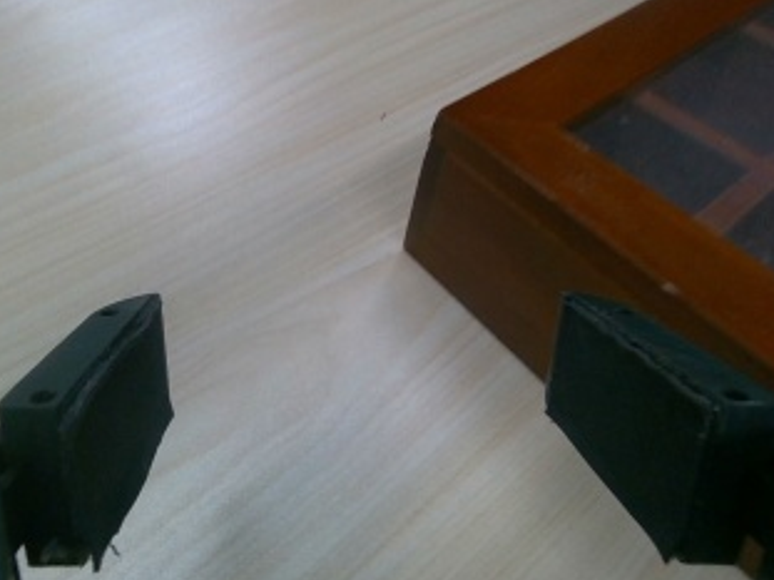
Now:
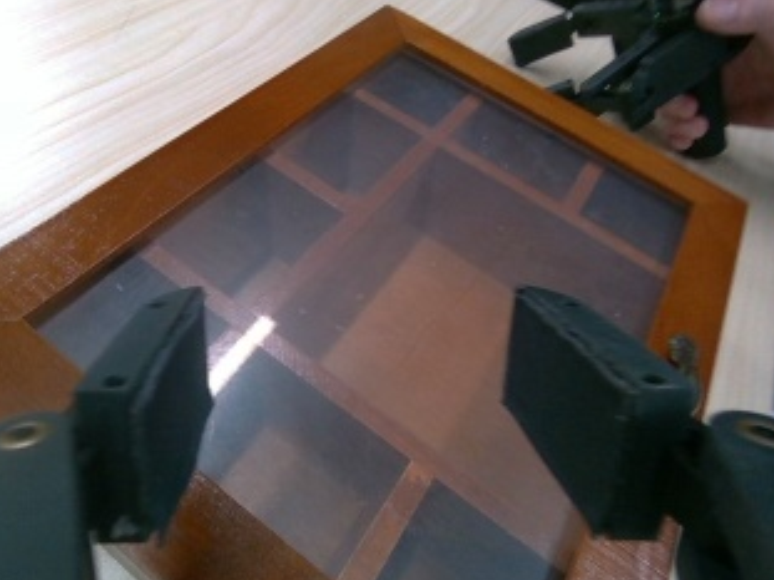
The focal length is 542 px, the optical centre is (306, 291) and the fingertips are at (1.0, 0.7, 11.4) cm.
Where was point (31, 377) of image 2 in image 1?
[583, 169]
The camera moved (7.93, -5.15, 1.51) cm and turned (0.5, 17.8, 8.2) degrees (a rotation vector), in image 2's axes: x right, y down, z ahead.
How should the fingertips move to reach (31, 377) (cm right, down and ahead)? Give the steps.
In image 1: (583, 169)
Lens distortion: small
Without the rotation = (583, 169) rotated by (-0.5, -17.8, -8.2) degrees = (377, 162)
Disparity in x = 377 - 31 = 346 px
Pixels from centre = 377 - 306 = 71 px
Depth = (focal length · move right - pixels from centre · move ahead) / disparity = (542 · 7.93 - 71 · 1.51) / 346 = (4298.06 - 107.21) / 346 = 4190.85 / 346 = 12.1 cm
Right of the camera = (x - centre x) · depth / focal length = (31 - 306) · 12.1 / 542 = -6.1 cm
Down from the camera = (y - centre y) · depth / focal length = (377 - 291) · 12.1 / 542 = 1.9 cm
From the fingertips = (right, down, depth) - fingertips = (-6.1, 1.9, 12.1) - (1.0, 0.7, 11.4) = (-7.1, 1.2, 0.7) cm
Is that point where the fingertips would close? no
